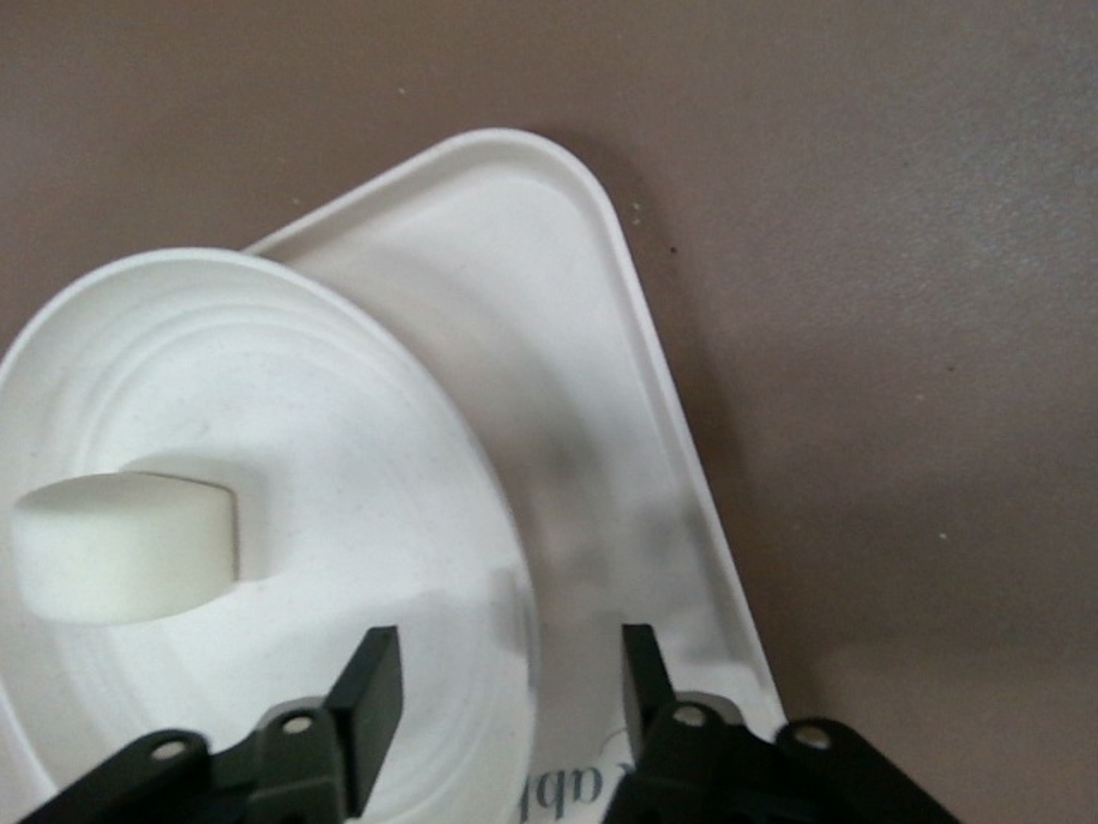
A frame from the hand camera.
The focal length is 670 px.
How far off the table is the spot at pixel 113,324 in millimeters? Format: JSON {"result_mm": 22}
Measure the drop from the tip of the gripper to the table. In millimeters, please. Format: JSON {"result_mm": 18}
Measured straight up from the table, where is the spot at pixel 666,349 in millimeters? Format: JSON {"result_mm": 0}
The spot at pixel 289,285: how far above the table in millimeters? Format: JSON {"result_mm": 18}
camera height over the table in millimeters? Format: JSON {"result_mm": 160}
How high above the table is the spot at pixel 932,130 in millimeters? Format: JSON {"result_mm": 0}
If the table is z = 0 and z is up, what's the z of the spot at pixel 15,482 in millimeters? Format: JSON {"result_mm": 27}
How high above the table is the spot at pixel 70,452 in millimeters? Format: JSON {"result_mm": 18}
